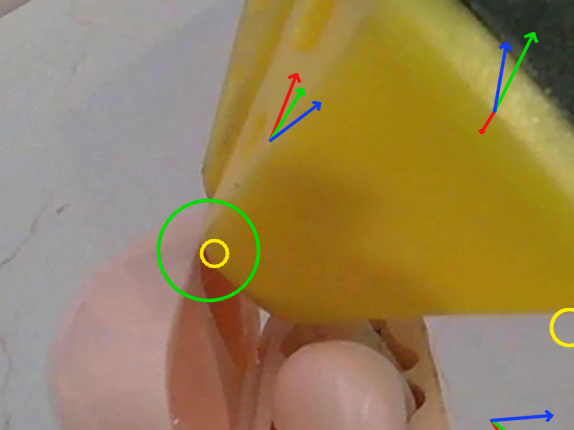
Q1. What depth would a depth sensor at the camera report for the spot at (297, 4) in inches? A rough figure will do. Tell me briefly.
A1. The camera is 3 inches from the spot at (297, 4).

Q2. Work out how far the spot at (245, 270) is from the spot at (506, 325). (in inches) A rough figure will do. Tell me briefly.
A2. Best guess: 10 inches.

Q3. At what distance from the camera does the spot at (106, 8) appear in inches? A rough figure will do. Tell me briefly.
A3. Around 23 inches.

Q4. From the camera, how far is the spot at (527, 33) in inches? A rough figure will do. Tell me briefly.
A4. It's roughly 2 inches from the lens.

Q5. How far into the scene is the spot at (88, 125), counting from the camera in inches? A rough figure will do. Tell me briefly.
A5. 18 inches, roughly.

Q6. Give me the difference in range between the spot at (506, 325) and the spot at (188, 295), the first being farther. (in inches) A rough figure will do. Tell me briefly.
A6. My estimate is 9 inches.

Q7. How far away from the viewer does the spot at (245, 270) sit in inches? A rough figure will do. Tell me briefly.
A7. Roughly 3 inches from the viewpoint.

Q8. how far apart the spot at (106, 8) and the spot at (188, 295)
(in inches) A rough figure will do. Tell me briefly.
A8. They're about 22 inches apart.

